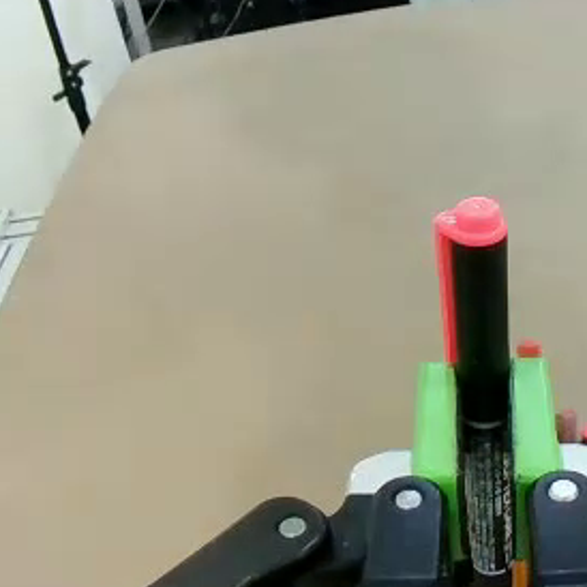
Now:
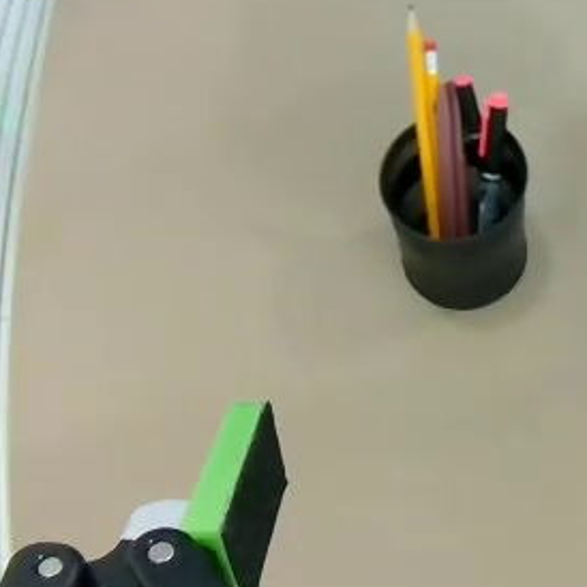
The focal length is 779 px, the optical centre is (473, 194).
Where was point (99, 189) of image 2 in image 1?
[22, 505]
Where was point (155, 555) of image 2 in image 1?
on the gripper
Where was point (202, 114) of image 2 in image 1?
[174, 425]
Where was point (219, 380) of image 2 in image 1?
out of view
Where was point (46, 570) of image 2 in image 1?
on the gripper
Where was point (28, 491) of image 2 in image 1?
out of view
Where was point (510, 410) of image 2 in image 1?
out of view
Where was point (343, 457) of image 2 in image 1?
out of view
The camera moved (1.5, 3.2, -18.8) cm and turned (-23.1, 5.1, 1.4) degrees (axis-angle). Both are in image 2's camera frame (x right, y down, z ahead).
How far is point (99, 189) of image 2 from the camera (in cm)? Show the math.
In image 1: (22, 505)
Lens distortion: too large to triangulate
Depth by eye ≈ 55.3 cm
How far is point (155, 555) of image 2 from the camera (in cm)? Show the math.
In image 1: it moves with the camera, so can't triangulate
Depth by eye ≈ 9.4 cm
